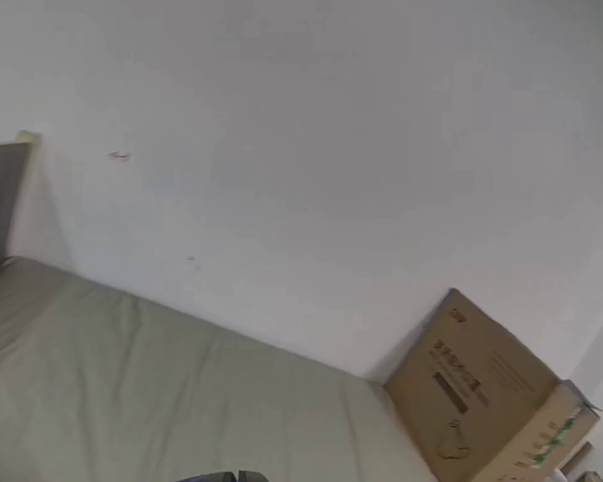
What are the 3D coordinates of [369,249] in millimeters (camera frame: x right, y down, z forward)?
(227, 22, 1190)

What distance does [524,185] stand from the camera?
1.281 m

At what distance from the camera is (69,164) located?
2.855ft

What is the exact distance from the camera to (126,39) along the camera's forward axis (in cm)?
82.8

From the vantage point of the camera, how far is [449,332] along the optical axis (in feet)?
4.090

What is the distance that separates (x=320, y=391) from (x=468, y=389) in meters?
0.506

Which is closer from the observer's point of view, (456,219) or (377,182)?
(377,182)

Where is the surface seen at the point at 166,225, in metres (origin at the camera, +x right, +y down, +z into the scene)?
(-0.394, -0.057, 0.998)

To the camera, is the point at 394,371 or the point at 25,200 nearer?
the point at 25,200

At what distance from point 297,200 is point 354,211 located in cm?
19.1

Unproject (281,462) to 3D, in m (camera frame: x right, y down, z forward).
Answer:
(-0.028, 0.470, 0.652)

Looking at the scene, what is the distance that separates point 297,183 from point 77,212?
26.03 inches

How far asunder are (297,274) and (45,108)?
93.4 cm

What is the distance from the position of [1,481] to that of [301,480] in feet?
1.924

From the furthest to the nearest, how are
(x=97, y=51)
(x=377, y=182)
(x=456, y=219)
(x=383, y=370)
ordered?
(x=383, y=370)
(x=456, y=219)
(x=377, y=182)
(x=97, y=51)

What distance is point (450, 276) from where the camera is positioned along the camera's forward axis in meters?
1.313

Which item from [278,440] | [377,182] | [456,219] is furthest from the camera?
[456,219]

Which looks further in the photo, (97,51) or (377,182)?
(377,182)

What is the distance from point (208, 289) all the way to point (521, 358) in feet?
3.313

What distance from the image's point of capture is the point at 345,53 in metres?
0.996

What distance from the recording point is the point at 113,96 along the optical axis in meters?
0.862

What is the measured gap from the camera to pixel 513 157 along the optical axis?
1.236m

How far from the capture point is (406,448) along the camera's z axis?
997 millimetres
